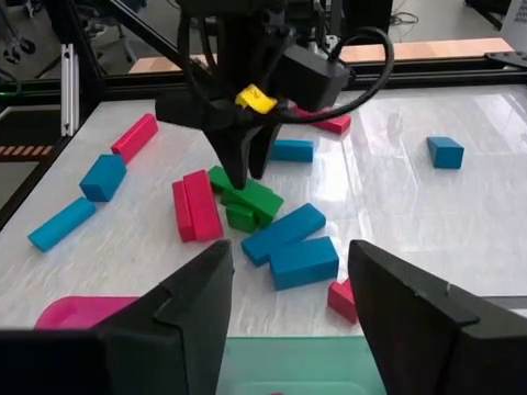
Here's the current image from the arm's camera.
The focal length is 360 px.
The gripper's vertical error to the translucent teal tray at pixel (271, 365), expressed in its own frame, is 15 centimetres down.
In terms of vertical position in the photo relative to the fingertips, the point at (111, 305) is further down.
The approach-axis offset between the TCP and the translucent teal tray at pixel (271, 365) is 10 centimetres.
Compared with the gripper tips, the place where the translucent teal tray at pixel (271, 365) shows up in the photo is lower.
